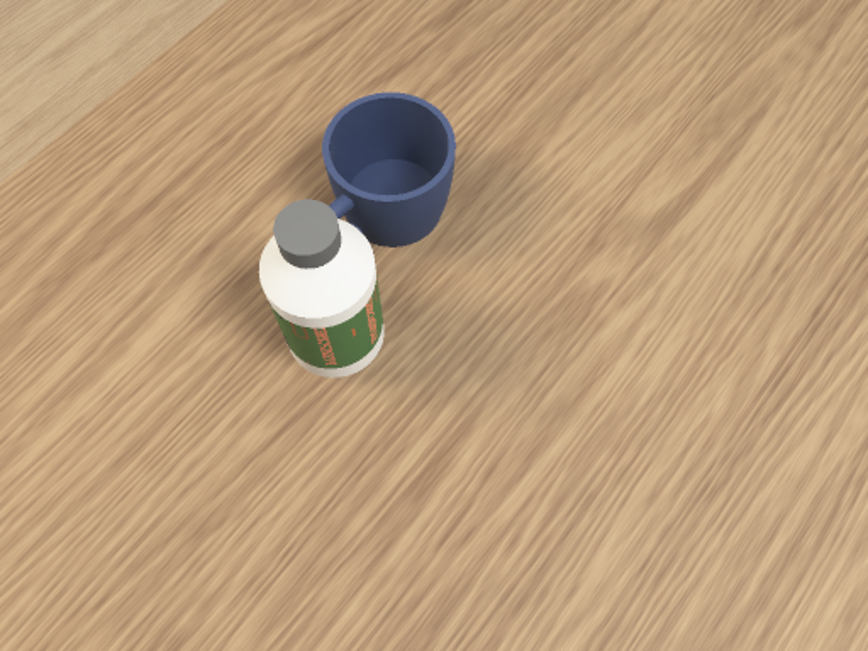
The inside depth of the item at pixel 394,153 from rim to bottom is 54 mm.
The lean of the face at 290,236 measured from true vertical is 90°.
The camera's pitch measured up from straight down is 24°.
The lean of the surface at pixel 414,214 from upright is 4°.
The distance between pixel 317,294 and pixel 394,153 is 167 mm.
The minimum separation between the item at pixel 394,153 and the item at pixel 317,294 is 5 mm.
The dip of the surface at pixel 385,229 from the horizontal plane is 83°.
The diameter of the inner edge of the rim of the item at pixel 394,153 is 69 mm.
